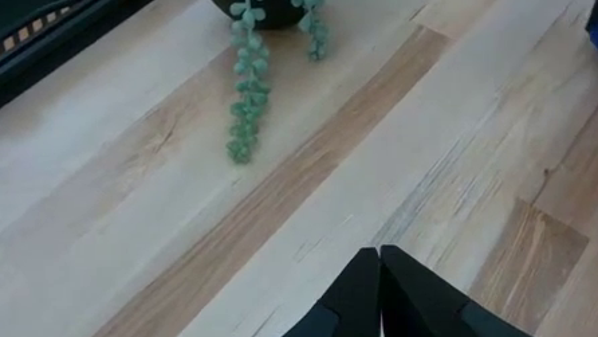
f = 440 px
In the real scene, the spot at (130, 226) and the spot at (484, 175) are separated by 204 mm, point to point.
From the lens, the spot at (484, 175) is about 235 mm away.
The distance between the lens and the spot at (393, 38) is 305 mm.
